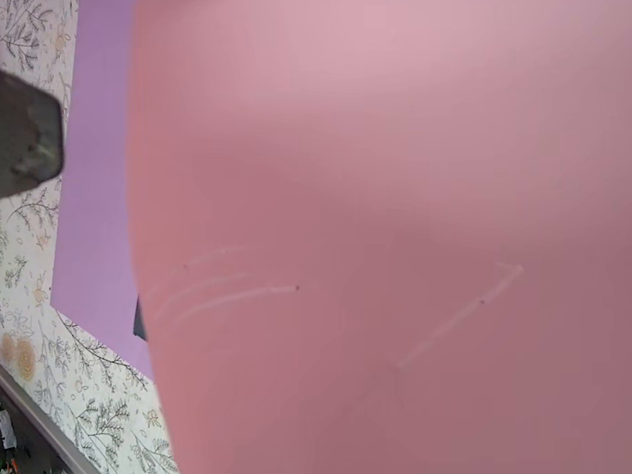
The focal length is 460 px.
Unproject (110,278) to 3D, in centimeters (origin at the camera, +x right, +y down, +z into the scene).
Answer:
(-15.2, 2.9, 31.5)

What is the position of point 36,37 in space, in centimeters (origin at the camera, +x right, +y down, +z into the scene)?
(-24.6, -16.6, 37.6)

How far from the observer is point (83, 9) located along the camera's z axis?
1.102 feet

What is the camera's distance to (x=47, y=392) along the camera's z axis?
36.4 cm

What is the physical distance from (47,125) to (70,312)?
31.2 cm

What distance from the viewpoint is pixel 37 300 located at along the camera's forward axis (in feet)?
1.226

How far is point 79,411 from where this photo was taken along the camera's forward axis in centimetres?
33.7

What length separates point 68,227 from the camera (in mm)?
347

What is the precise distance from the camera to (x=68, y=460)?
34.2cm

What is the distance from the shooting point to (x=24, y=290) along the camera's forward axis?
0.388m

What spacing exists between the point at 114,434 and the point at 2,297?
21.4 cm

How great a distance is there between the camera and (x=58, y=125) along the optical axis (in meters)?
0.085

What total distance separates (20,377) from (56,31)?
300 millimetres

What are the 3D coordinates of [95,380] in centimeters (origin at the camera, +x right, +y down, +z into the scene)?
(-17.2, 10.5, 32.5)

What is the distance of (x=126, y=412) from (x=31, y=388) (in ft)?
0.505

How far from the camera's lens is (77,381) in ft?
1.111

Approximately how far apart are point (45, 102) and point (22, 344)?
0.402 meters
